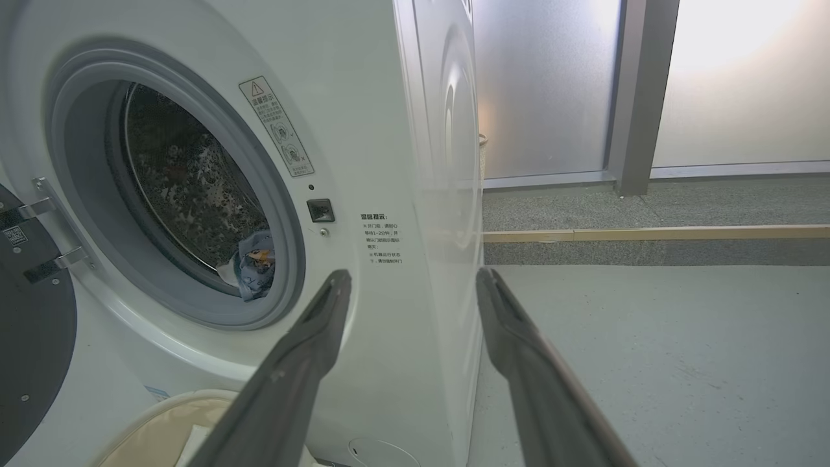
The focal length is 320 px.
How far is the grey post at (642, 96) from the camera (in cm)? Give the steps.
Real size ≈ 12.8 cm
Edges: (616, 93), (663, 99)
Size in the image = √((663 − 616)² + (99 − 93)²) = 47 px
Distance = focal length × real size / size in the image = 320 × 12.8 / 47 = 87.1 cm
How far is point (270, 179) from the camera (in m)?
0.293
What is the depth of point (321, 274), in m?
0.339
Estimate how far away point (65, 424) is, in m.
0.722
